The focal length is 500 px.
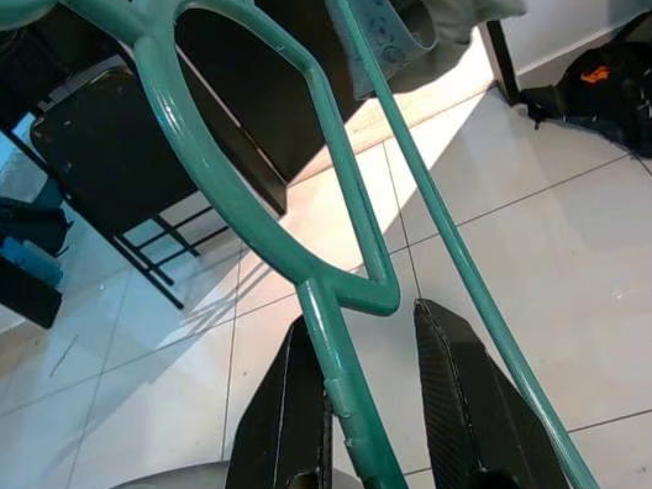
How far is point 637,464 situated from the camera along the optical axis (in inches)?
28.78

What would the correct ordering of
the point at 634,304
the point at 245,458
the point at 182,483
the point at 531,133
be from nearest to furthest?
the point at 245,458
the point at 182,483
the point at 634,304
the point at 531,133

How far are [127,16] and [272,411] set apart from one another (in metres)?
0.067

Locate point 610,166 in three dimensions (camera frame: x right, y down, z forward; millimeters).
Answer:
(582, -160, 1005)

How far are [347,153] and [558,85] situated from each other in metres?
1.080

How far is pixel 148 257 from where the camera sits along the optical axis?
156.0cm

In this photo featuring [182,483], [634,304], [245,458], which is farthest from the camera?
[634,304]

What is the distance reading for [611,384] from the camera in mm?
803

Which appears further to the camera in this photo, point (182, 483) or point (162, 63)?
point (182, 483)

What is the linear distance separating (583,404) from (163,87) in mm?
904

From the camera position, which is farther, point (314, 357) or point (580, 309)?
point (580, 309)

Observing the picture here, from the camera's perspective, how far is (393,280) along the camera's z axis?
12.6cm

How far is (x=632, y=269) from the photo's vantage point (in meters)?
0.876

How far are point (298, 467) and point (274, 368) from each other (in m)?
0.019

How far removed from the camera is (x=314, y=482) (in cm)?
6.7

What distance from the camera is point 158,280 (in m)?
1.505

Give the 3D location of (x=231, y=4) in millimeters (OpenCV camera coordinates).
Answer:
(-23, -59, 124)

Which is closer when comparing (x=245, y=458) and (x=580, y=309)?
(x=245, y=458)

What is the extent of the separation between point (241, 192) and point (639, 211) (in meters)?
1.040

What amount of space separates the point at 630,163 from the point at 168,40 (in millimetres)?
1107

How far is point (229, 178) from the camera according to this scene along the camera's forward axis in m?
0.081

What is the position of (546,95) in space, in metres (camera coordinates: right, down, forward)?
(0.486, -0.328, 1.090)

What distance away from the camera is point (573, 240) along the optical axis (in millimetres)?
958
